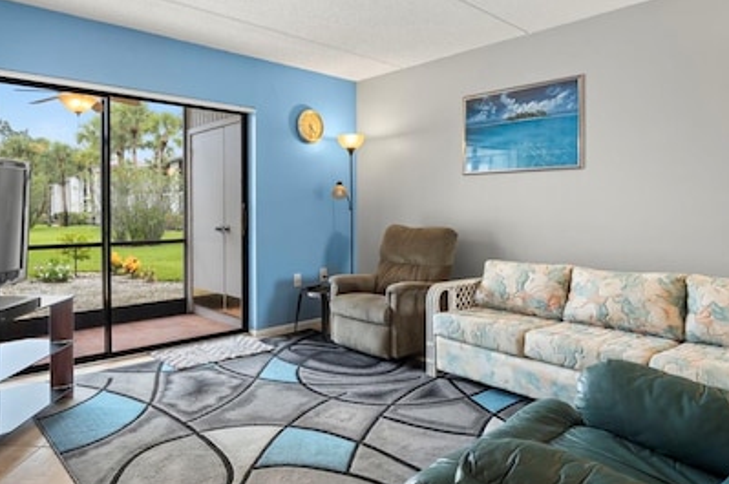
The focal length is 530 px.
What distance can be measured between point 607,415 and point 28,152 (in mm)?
3831

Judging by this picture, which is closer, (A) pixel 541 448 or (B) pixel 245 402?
(A) pixel 541 448

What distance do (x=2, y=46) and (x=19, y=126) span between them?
57 cm

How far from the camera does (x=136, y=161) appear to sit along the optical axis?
13.6 ft

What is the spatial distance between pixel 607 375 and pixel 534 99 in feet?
9.11

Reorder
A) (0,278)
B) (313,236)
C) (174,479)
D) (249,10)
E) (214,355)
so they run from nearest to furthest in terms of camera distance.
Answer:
(174,479)
(0,278)
(249,10)
(214,355)
(313,236)

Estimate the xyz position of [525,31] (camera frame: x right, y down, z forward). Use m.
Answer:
(1.19, -1.59, 4.05)

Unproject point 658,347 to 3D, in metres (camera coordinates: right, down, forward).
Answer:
(1.51, 0.55, 2.93)

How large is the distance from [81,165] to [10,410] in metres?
1.89

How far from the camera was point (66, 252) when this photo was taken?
3.84 meters

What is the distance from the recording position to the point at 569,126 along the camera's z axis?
395 cm

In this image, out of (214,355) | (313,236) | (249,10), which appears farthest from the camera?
(313,236)

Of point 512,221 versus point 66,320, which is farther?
point 512,221

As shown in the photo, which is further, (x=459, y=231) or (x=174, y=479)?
(x=459, y=231)

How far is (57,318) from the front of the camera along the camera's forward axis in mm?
3019

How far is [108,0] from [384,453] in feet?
10.3

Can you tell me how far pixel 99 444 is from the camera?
8.14 ft

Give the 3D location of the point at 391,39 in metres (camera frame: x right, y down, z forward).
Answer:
(0.20, -1.60, 4.11)

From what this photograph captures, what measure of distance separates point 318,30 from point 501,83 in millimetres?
1521

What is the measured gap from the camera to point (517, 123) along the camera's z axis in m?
4.20

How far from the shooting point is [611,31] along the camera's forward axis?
3.71 m

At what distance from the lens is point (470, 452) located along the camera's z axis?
1209mm

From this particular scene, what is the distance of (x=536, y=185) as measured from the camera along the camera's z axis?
13.6 ft
